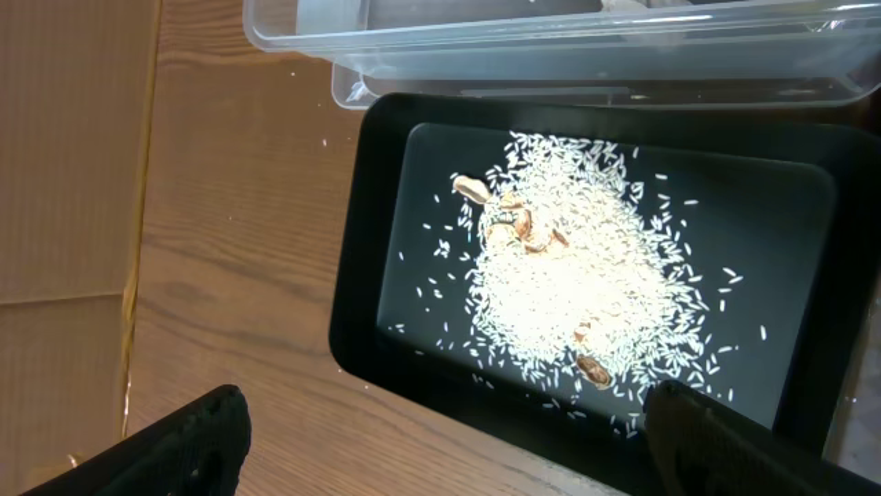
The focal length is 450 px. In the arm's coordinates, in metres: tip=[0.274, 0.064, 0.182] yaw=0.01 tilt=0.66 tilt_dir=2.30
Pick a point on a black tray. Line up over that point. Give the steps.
Black tray: pixel (372, 234)
Where the gripper would land: (587, 312)
Error right in the image: about -0.145 m
Error up in the image: about 0.047 m
Image right, in the arm's axes = (cos(yaw), sin(yaw)) = (cos(0.01), sin(0.01)) = (1.000, 0.010)
Image up, in the arm's axes = (-sin(yaw), cos(yaw)) = (-0.010, 1.000)
Move = error right * image right + error up * image up = -0.145 * (1.000, 0.010) + 0.047 * (-0.010, 1.000) = (-0.145, 0.046) m
Goal = tip + move = (0.274, 0.064) + (-0.145, 0.046) = (0.129, 0.110) m
Distance to move = sqrt((-0.145)^2 + 0.046^2) = 0.152 m
Lined up to begin with (within 0.02 m)? 0.152 >= 0.02, so no
